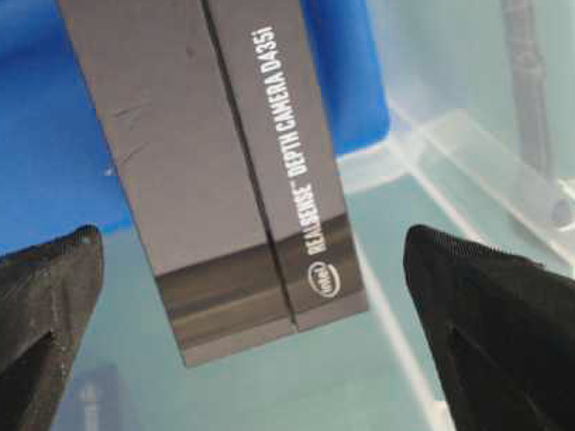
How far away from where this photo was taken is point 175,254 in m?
0.23

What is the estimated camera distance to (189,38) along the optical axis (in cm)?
20.2

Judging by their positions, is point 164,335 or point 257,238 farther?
point 164,335

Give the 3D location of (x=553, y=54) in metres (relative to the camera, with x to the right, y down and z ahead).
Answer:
(0.059, -0.036, 0.203)

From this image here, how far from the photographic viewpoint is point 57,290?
5.58 inches

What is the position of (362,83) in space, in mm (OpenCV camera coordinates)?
(26, -45, 308)

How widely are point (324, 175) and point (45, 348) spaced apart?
3.98 inches

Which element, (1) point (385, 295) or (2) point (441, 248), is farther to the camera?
(1) point (385, 295)

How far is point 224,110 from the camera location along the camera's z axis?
0.21 metres

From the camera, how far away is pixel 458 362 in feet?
0.46

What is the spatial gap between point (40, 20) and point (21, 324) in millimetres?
180

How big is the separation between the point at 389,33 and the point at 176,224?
116 millimetres

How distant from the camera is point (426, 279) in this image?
0.15m

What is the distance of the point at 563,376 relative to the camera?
0.10m

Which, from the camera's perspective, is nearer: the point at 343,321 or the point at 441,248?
the point at 441,248

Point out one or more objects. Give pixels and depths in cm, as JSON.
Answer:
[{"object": "box", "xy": [213, 123], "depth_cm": 21.2}]

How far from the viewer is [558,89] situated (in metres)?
0.20

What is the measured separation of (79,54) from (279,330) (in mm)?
91
